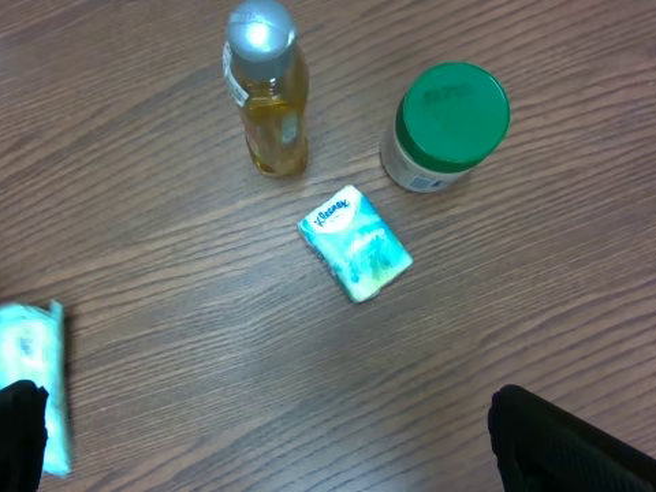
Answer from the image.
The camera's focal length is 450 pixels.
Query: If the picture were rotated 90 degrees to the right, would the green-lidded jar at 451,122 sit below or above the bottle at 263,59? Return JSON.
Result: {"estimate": "below"}
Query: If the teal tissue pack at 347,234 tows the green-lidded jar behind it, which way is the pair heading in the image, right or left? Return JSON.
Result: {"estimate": "left"}
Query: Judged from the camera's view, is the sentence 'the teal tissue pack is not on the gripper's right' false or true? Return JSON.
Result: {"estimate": "false"}
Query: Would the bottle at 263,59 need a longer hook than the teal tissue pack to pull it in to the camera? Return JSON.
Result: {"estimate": "no"}
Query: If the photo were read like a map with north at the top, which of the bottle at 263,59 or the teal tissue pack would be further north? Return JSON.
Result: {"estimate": "the bottle"}
